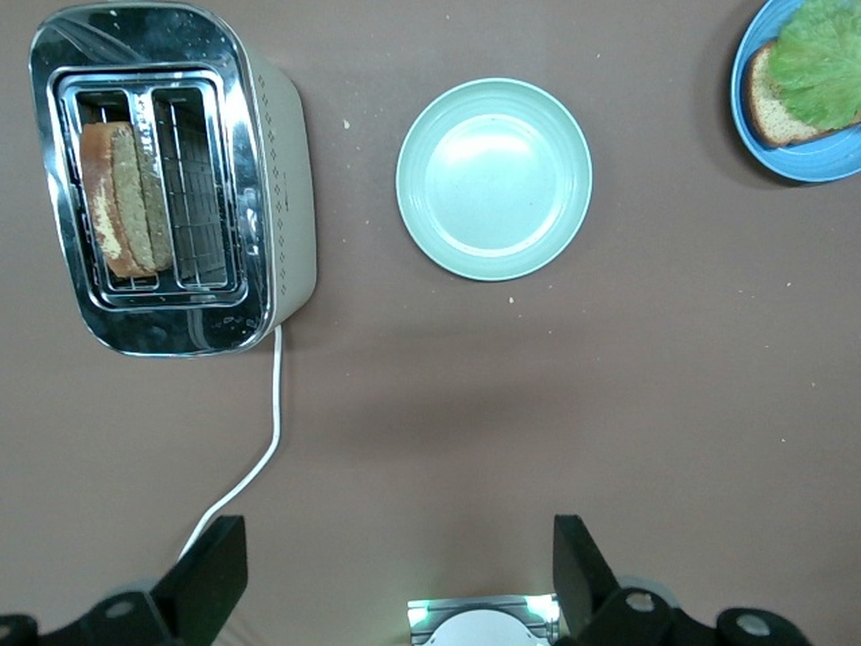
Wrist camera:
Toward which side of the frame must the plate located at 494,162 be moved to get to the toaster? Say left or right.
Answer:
left
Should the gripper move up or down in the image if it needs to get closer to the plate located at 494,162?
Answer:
up
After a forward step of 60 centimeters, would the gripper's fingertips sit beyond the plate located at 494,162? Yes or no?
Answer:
Yes.
